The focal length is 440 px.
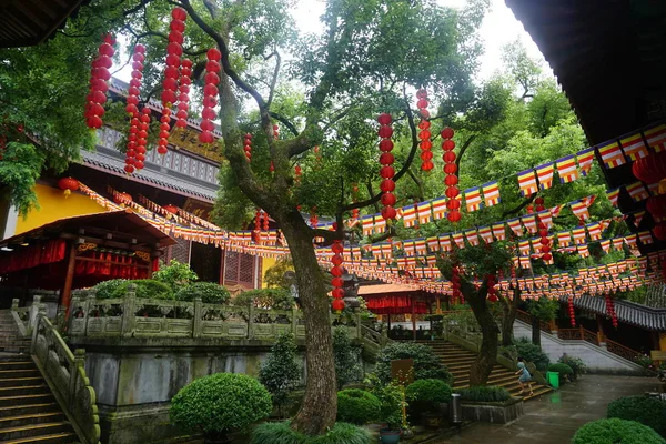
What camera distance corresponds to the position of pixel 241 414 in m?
8.09

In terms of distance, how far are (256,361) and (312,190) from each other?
20.1 feet

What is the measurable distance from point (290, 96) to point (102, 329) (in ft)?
32.3

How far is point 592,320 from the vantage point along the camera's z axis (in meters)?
30.3

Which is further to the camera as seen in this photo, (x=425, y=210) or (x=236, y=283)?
(x=236, y=283)

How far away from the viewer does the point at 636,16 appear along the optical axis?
10.7ft

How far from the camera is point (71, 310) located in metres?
10.5

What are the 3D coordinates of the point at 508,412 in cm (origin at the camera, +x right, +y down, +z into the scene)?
(528, 571, 1313)

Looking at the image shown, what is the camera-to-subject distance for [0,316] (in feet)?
38.3

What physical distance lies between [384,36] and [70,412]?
9.71 meters

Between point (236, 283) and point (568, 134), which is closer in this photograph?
point (568, 134)

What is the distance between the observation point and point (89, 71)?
348 inches

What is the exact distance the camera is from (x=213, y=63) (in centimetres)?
820

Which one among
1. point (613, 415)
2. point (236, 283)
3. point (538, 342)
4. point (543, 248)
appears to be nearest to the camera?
point (613, 415)

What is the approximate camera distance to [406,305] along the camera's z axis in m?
27.3

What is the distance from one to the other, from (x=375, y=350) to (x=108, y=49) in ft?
42.2

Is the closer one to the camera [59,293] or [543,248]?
[543,248]

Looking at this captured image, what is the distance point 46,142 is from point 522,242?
46.3 feet

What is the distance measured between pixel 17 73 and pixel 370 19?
20.5 ft

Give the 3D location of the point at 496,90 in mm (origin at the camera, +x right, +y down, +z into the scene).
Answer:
(3724, -2992, 9961)

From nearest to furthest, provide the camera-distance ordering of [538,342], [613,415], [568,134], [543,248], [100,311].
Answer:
[613,415], [100,311], [543,248], [568,134], [538,342]

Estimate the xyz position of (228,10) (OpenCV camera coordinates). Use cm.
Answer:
(-238, -480, 994)

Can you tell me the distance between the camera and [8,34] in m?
3.57
